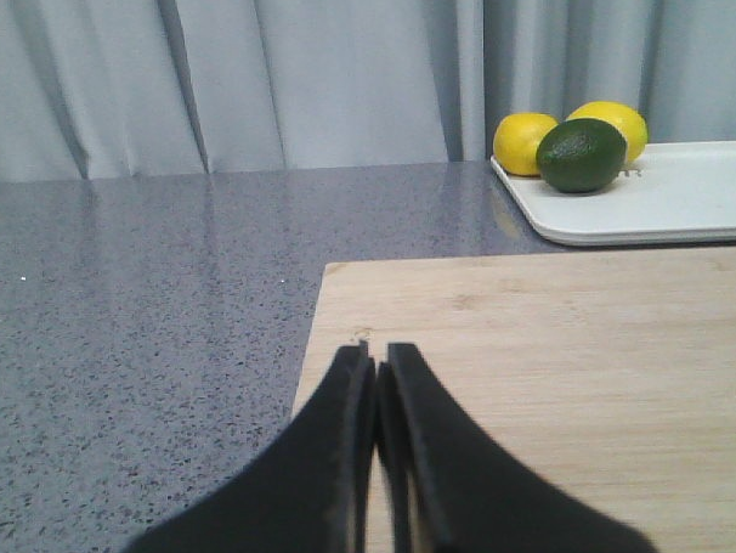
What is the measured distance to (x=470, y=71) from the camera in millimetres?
648

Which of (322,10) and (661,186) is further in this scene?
(322,10)

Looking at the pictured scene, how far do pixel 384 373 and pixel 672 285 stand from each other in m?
0.270

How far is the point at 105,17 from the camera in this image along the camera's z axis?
605mm

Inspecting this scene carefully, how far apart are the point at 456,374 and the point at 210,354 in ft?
0.441

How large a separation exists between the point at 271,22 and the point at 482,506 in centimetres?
63.8

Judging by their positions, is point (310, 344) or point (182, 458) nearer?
point (182, 458)

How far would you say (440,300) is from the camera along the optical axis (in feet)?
1.075

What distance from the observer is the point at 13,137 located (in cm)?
67.2

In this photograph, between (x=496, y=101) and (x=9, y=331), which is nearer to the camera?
(x=9, y=331)

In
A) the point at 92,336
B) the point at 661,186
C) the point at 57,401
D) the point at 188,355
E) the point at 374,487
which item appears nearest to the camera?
the point at 374,487

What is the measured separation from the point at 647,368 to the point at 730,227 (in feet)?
0.696

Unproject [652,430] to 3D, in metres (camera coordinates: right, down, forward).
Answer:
(0.106, 0.057, 0.226)

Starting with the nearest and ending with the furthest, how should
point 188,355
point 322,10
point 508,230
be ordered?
point 188,355
point 508,230
point 322,10

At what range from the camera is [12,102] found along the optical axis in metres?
0.654

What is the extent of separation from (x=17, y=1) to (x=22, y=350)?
0.455 metres

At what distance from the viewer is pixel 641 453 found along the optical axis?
0.216 metres

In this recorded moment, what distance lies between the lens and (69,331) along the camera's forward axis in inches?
14.00

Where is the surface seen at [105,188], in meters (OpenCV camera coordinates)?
(-0.287, -0.096, 0.655)

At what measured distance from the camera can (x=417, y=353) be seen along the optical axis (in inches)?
4.62

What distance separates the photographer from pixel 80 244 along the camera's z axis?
1.628 ft

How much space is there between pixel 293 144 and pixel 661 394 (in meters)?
0.522

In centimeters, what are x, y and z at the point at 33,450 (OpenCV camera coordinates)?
(-14.0, 7.2, 25.7)
